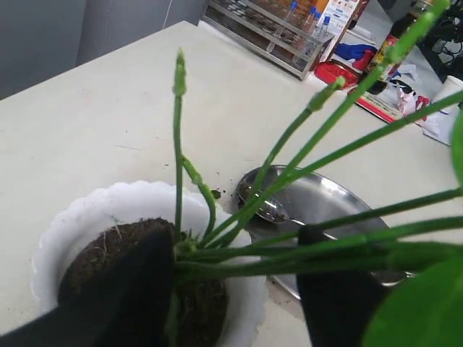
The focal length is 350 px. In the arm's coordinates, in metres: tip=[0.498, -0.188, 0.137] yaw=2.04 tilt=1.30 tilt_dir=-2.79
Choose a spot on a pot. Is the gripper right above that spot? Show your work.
Pot: pixel (80, 217)
Spot straight below the gripper: below the image
Error right in the image ~ -0.060 m
Error up in the image ~ 0.066 m
Image right, in the arm's axes = (cos(yaw), sin(yaw)) = (cos(2.04), sin(2.04)) = (-0.452, 0.892)
Image up, in the arm's axes = (-sin(yaw), cos(yaw)) = (-0.892, -0.452)
Move = error right * image right + error up * image up = -0.060 * (-0.452, 0.892) + 0.066 * (-0.892, -0.452) = (-0.032, -0.083) m
Target = tip + move = (0.498, -0.188) + (-0.032, -0.083) = (0.466, -0.271) m
Length of the move = sqrt((-0.032)**2 + (-0.083)**2) = 0.089 m
Lined up (within 0.02 m)? 0.089 >= 0.02, so no
